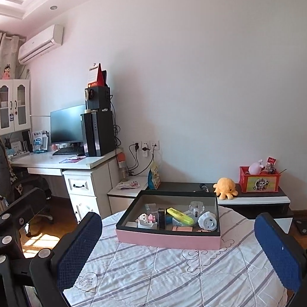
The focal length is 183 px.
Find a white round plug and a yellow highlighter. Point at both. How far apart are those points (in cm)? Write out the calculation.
White round plug: pixel (208, 221), depth: about 47.9 cm
Yellow highlighter: pixel (179, 215), depth: about 51.9 cm
Offset in the image plane: about 7.7 cm
Depth offset = 51.9 - 47.9 = 4.0 cm
Total distance = sqrt(offset in the image plane^2 + depth offset^2) = sqrt(7.7^2 + 4.0^2) = 8.7 cm
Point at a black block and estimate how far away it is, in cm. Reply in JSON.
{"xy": [162, 218], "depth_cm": 49.6}
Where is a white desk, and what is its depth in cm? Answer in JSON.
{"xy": [68, 164], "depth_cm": 125.8}
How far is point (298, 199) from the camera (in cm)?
157.4
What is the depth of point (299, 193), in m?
1.556
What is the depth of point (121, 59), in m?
1.498
